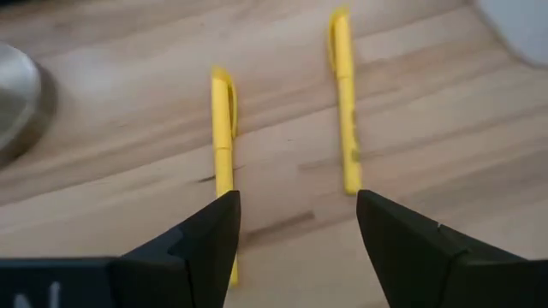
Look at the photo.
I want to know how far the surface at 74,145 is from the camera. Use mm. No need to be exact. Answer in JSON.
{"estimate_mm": 188}
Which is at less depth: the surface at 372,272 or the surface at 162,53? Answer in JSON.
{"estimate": "surface at 372,272"}
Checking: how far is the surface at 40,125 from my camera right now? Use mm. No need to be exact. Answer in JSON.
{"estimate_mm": 183}
